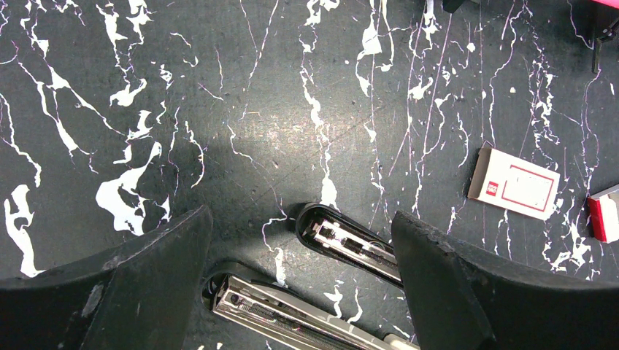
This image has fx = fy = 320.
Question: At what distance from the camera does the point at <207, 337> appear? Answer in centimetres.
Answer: 20.1

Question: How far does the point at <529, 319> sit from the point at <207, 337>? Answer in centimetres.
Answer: 19.2

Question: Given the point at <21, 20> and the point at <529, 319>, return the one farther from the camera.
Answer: point at <21, 20>

